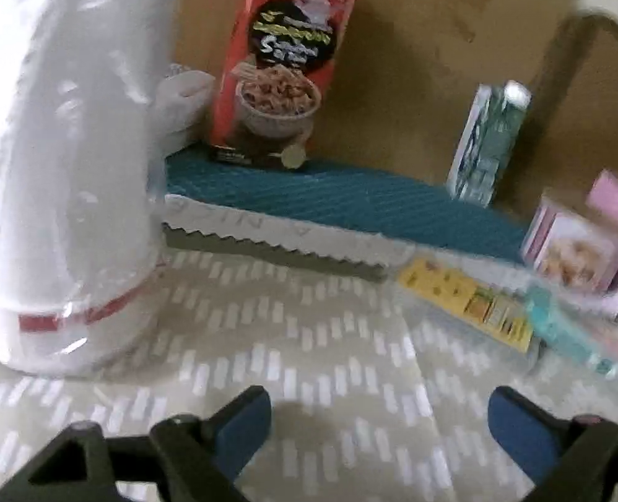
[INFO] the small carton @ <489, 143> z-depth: 0.420 meters
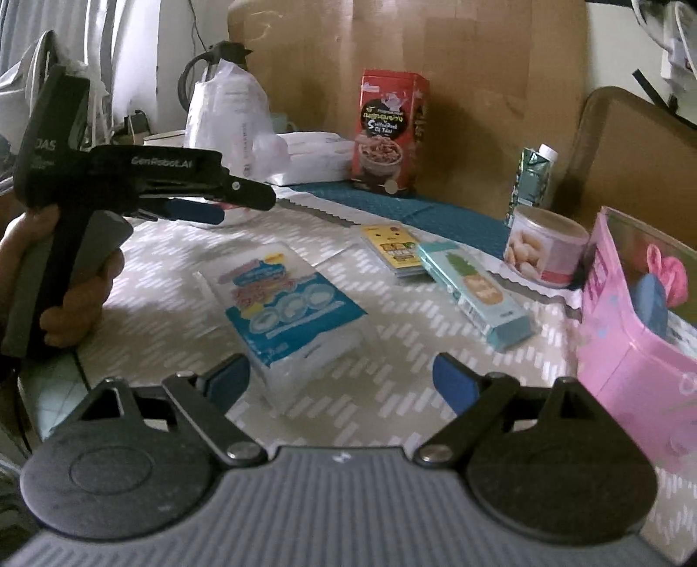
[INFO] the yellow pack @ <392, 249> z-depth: 0.267 meters
